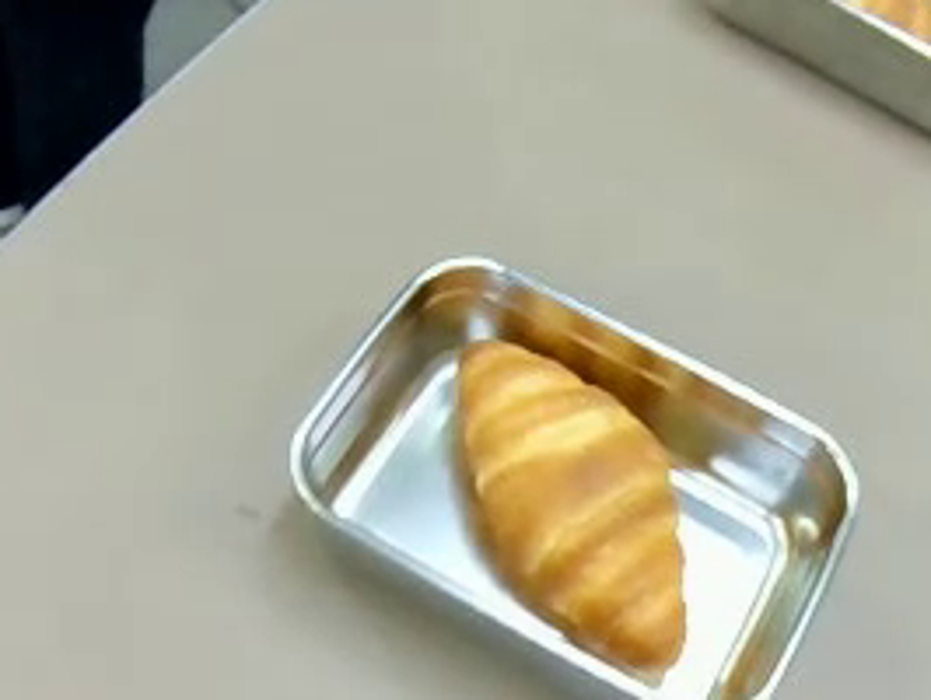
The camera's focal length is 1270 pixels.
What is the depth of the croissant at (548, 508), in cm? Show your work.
True span ≈ 7.1 cm
Edges: (476, 515), (672, 498)
Span in pixels = √((672 − 476)² + (515 − 498)²) = 197 px
Depth = focal length × true span ÷ span in pixels = 1270 × 7.1 ÷ 197 = 45.8 cm
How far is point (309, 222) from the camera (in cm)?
54.4
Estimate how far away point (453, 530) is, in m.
0.48
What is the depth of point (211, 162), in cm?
55.3
